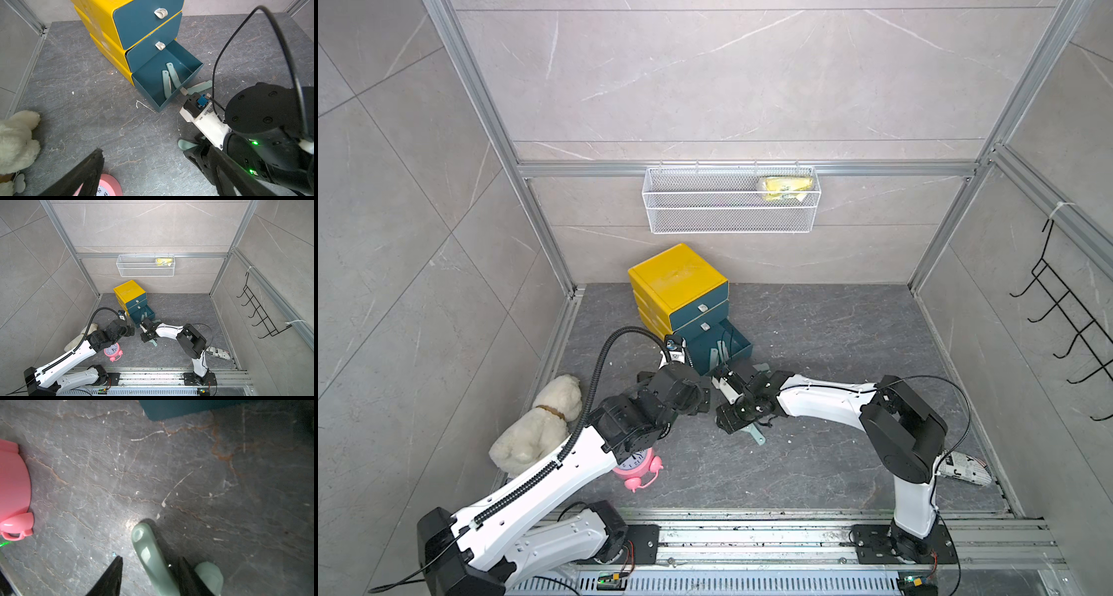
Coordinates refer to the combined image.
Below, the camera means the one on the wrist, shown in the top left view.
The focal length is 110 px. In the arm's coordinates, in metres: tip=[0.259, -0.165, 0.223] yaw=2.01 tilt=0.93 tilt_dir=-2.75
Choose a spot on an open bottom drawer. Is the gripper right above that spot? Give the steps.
Open bottom drawer: pixel (149, 80)
Going straight down, the gripper lands at: (152, 153)
Offset right in the picture ≈ -0.012 m
Offset up in the picture ≈ 0.202 m
Picture right, in the arm's axes = (cos(yaw), sin(yaw)) = (cos(2.01), sin(2.01)) = (-0.425, 0.905)
Picture up, in the arm's axes = (-sin(yaw), cos(yaw)) = (-0.905, -0.425)
Move = offset right * picture right + offset up * picture up = -0.012 * (-0.425, 0.905) + 0.202 * (-0.905, -0.425) = (-0.178, -0.097) m
Goal = tip + move = (0.259, -0.165) + (-0.178, -0.097) = (0.081, -0.262) m
Distance to move = sqrt((-0.178)^2 + (-0.097)^2) = 0.203 m
Lined up (within 0.02 m)? 0.203 >= 0.02, so no
